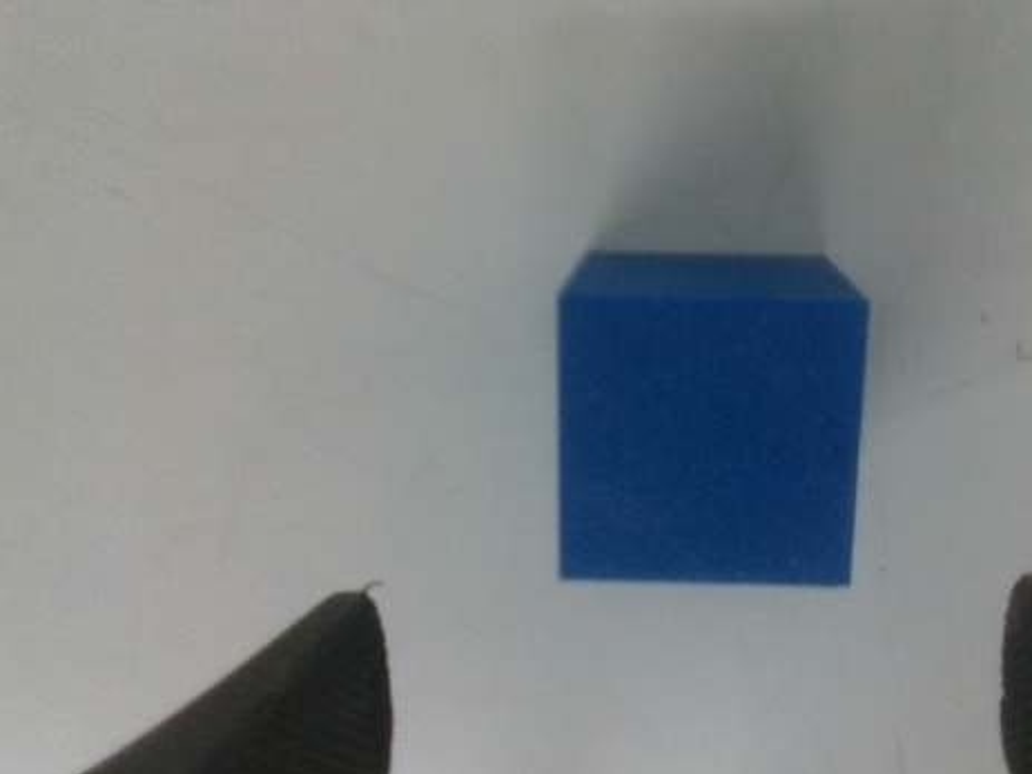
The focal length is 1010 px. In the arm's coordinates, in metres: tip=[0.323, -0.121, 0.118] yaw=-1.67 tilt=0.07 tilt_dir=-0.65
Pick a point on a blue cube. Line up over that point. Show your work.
Blue cube: pixel (712, 342)
Going straight down, the gripper lands at: (672, 511)
Error right in the image ≈ 0.007 m
Error up in the image ≈ 0.028 m
Image right, in the arm's axes = (cos(yaw), sin(yaw)) = (cos(-1.67), sin(-1.67)) = (-0.099, -0.995)
Image up, in the arm's axes = (-sin(yaw), cos(yaw)) = (0.995, -0.099)
Move = error right * image right + error up * image up = 0.007 * (-0.099, -0.995) + 0.028 * (0.995, -0.099) = (0.027, -0.010) m
Goal = tip + move = (0.323, -0.121) + (0.027, -0.010) = (0.350, -0.131) m
Distance to move = sqrt(0.027^2 + (-0.010)^2) = 0.029 m
Already lined up (within 0.02 m)? 0.029 >= 0.02, so no
